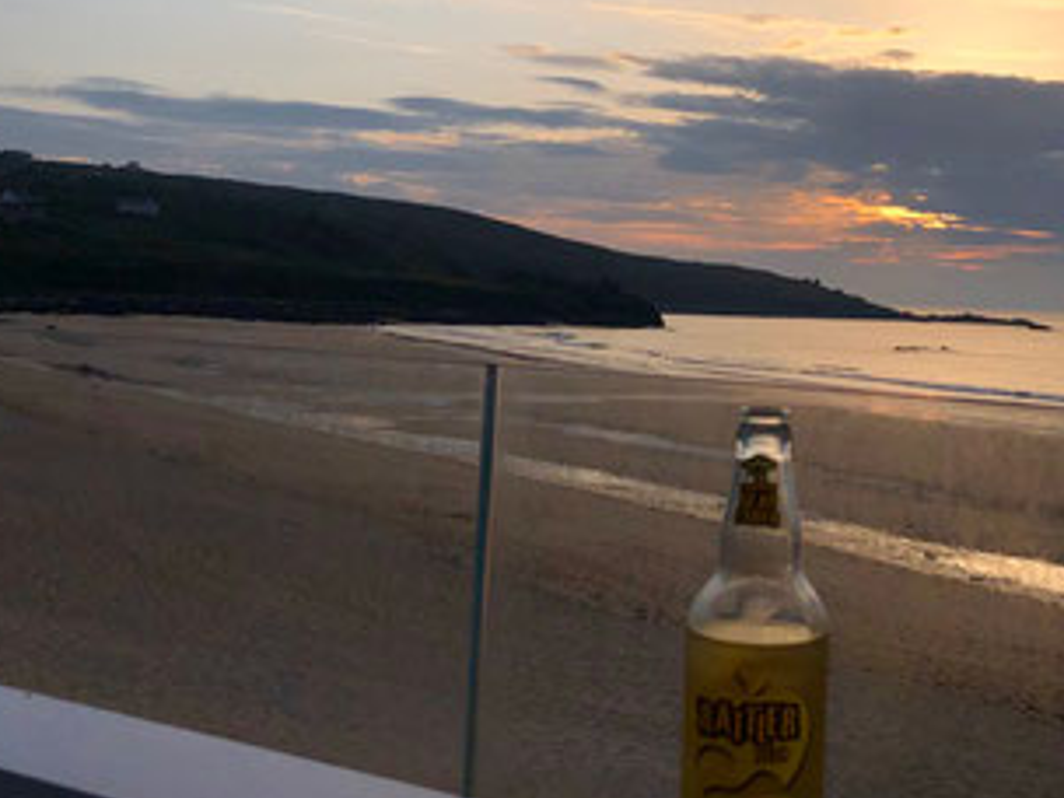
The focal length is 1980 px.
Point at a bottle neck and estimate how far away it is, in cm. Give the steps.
Location: (761, 505)
Edges: (761, 575), (764, 425)
Size in pixels = √((764 - 761)² + (575 - 425)²) = 150 px
Physical size ≈ 7.3 cm
Distance from the camera = focal length × physical size / size in pixels = 1980 × 7.3 / 150 = 96.4 cm
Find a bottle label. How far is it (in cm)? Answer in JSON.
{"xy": [754, 747], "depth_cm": 94.7}
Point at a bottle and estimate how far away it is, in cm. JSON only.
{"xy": [750, 715], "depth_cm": 94.6}
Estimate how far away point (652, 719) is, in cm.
127.9
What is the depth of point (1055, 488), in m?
1.315
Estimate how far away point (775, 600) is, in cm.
96.6
